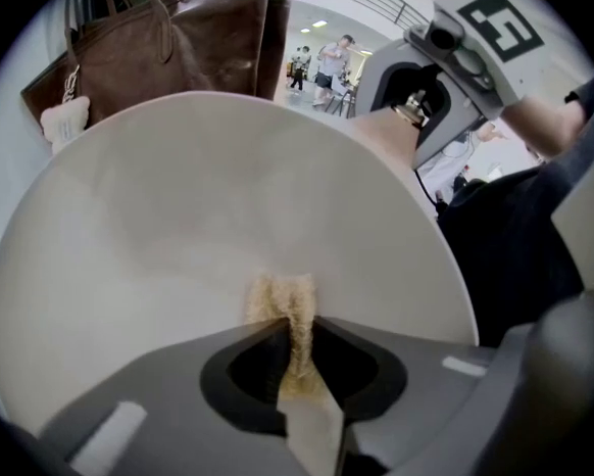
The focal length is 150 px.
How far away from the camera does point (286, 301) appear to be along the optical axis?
0.105 m

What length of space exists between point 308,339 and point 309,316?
16 mm

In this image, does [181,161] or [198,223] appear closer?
[181,161]

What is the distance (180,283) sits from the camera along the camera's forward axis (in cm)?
10.0

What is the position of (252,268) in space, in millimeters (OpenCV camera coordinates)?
(-35, 24, 116)

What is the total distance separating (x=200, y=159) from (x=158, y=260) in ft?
0.290

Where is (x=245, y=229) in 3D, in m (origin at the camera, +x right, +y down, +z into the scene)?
(-0.042, -0.007, 0.120)

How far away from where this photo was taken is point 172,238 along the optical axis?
0.109 metres

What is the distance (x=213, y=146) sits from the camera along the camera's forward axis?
0.320ft

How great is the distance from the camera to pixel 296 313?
0.101m

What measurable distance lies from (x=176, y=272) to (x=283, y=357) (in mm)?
103

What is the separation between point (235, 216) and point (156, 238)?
73 mm

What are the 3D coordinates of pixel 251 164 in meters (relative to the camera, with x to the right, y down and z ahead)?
(-0.033, -0.055, 0.107)

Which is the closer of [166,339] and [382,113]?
[166,339]

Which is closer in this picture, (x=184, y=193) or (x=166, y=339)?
(x=166, y=339)

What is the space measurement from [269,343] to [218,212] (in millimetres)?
103

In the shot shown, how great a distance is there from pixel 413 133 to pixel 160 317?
24.7 cm

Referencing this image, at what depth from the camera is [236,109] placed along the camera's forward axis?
0.084 meters

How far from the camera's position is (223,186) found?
0.365 feet

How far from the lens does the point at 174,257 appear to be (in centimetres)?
10.6

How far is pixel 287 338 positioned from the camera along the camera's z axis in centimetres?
8.9
